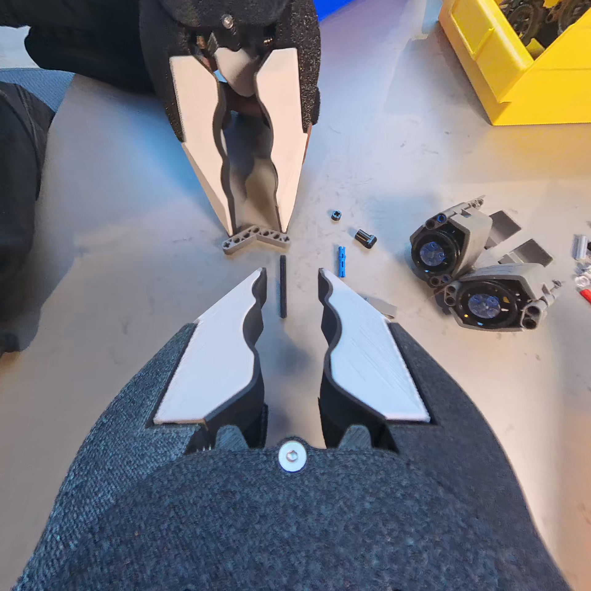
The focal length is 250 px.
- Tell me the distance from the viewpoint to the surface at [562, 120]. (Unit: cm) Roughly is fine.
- Roughly 25 centimeters.
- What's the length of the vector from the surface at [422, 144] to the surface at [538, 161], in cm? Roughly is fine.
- It's about 11 centimeters.
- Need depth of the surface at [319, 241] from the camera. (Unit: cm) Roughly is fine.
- Estimated at 19 centimeters.
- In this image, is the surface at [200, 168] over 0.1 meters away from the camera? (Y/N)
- Y.
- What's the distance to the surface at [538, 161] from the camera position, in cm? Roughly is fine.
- The camera is 23 centimeters from the surface at [538, 161].
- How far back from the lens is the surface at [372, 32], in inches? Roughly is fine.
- Looks like 11 inches.
